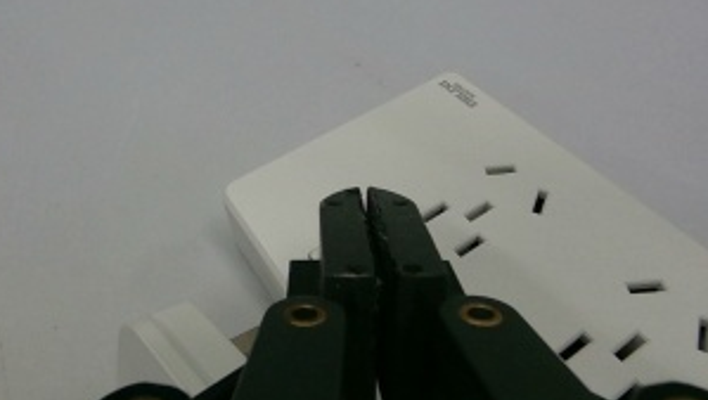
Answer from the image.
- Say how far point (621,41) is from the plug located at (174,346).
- 21 centimetres
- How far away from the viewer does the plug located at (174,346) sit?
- 8 centimetres
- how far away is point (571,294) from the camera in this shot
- 12 centimetres
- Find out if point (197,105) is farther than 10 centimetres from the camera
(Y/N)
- Y
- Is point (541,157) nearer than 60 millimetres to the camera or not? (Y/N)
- N
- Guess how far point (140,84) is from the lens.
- 21 centimetres
